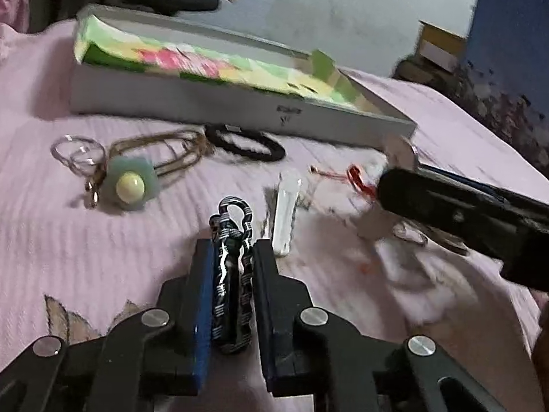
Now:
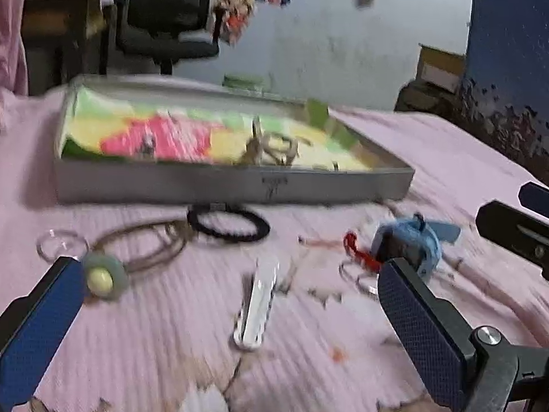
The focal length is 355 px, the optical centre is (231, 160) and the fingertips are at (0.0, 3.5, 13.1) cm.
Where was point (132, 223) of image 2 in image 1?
[150, 134]
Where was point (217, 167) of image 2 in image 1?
[237, 87]
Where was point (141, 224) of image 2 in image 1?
[159, 136]
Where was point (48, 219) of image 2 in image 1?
[61, 126]
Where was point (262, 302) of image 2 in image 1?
[287, 211]
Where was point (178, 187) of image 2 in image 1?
[194, 107]
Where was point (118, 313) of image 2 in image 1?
[143, 212]
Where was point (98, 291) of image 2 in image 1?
[127, 196]
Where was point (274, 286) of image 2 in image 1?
[297, 199]
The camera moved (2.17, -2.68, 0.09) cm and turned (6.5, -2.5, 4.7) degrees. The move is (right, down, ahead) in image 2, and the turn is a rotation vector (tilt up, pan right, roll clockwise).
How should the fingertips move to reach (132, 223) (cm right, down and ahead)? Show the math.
Same point in image 1: (150, 134)
Lens distortion: small
With the camera's turn undone = (150, 134) rotated by (-6.5, 2.5, -4.7) degrees = (166, 180)
Parallax in y = 180 − 223 = -43 px
Pixels from centre = 180 − 160 = 20 px
Depth = (focal length × move down − pixels from centre × move ahead) / parallax = (355 × (-2.68) − 20 × 0.09) / (-43) = (-951.4 − 1.8) / (-43) = -953.2 / (-43) = 22.2 cm
Right of the camera ≈ -6.5 cm
Down from the camera ≈ 4.1 cm
From the fingertips = (right, down, depth) − fingertips = (-6.5, 4.1, 22.2) − (0.0, 3.5, 13.1) = (-6.5, 0.6, 9.1) cm
Would closing now pinch that exact spot? no
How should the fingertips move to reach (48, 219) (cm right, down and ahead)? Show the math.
Same point in image 1: (61, 126)
Lens distortion: too large to triangulate
Estimated depth ≈ 20.6 cm
Right of the camera ≈ -11.9 cm
Down from the camera ≈ 3.8 cm
From the fingertips = (right, down, depth) − fingertips = (-11.9, 3.8, 20.6) − (0.0, 3.5, 13.1) = (-11.9, 0.3, 7.5) cm
Would closing now pinch that exact spot? no
